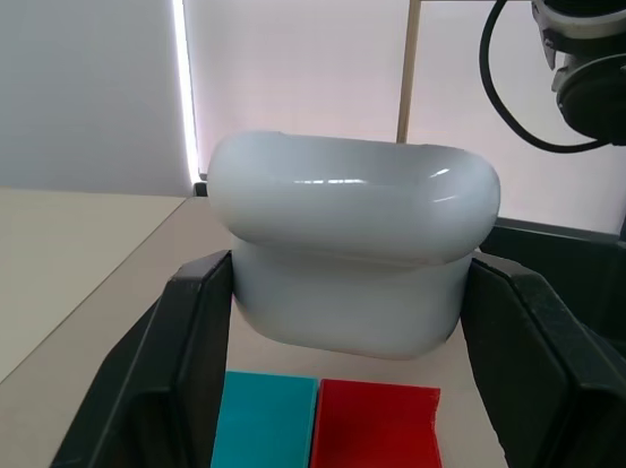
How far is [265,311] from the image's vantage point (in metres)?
0.10

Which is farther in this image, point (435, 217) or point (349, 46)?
point (349, 46)

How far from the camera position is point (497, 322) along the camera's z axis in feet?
0.26

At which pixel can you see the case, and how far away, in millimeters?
[352,241], 78 millimeters

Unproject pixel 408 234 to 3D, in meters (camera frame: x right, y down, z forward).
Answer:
(0.016, 0.000, 0.075)

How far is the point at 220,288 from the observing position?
0.09 metres

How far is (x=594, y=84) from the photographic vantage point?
248 millimetres

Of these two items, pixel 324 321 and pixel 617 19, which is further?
pixel 617 19

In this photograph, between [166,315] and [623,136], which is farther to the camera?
[623,136]

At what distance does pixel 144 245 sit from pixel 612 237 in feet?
2.60

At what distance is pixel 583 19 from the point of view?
0.23m

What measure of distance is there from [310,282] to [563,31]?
0.24 metres

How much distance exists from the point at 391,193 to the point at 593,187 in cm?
86.3

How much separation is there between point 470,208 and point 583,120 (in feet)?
0.78

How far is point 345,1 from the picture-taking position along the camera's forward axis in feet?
2.52

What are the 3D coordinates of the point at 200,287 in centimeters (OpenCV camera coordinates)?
(-2.1, 1.0, 8.1)

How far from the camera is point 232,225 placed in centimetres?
8.5

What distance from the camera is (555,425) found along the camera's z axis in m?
0.06
